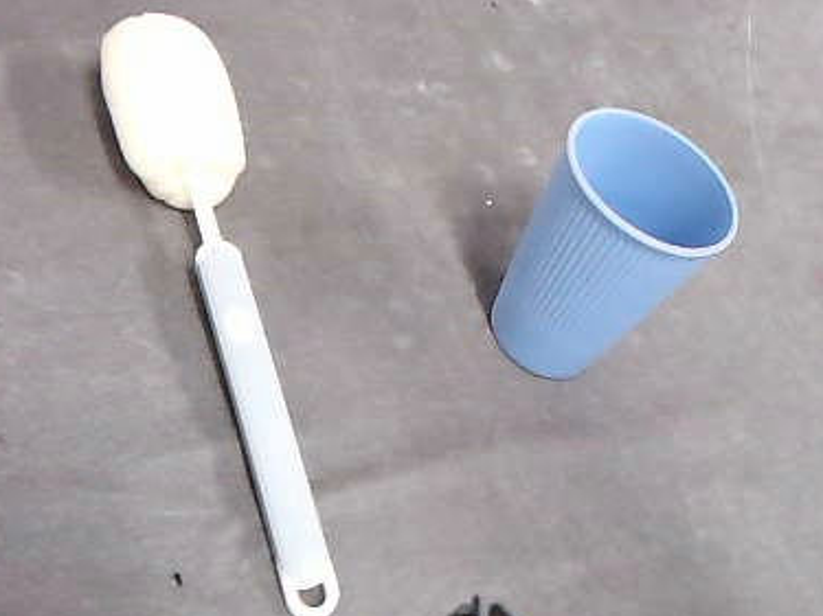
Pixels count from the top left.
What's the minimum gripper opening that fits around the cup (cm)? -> Around 6.8 centimetres
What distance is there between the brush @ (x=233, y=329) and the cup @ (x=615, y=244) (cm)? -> Around 15.5 centimetres
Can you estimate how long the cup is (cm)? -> Around 12.3 centimetres
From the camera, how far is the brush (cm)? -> Around 39.5 centimetres
